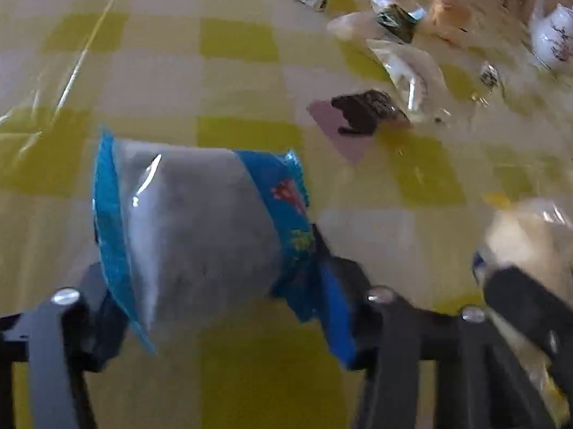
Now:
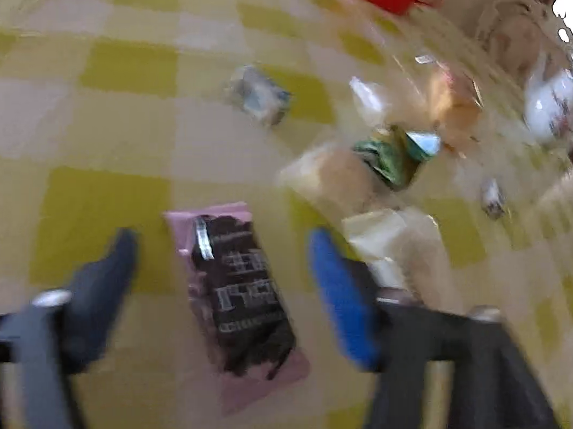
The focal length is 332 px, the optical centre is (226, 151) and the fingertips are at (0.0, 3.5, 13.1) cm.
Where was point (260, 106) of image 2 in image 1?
out of view
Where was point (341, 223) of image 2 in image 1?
[366, 42]
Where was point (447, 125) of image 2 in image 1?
[441, 23]
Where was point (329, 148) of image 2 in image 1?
[355, 14]
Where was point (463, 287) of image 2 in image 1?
[463, 107]
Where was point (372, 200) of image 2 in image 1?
[384, 37]
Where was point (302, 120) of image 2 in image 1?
[339, 11]
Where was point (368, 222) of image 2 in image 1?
[382, 43]
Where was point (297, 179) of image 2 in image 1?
[337, 28]
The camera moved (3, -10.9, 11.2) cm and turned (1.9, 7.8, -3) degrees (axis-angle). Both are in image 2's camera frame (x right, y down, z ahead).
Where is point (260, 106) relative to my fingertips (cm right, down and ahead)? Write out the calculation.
Same point in image 1: out of view, so can't triangulate
Depth by eye ~ 19.4 cm
Right of the camera = (x - centre x) * depth / focal length = (260 - 226) * 19.4 / 332 = 2.0 cm
Down from the camera = (y - centre y) * depth / focal length = (106 - 151) * 19.4 / 332 = -2.6 cm
From the fingertips = (right, down, depth) - fingertips = (2.0, -2.6, 19.4) - (0.0, 3.5, 13.1) = (2.0, -6.1, 6.3) cm
Is that point where the fingertips would close? no
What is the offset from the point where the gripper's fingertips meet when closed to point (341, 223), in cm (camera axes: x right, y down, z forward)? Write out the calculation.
Same point in image 1: (366, 42)
Lens distortion: too large to triangulate
Depth by eye ~ 15.5 cm
Right of the camera ~ 5.7 cm
Down from the camera ~ 3.6 cm
From the fingertips = (right, down, depth) - fingertips = (5.7, 3.6, 15.5) - (0.0, 3.5, 13.1) = (5.7, 0.1, 2.4) cm
Is that point where the fingertips would close? no
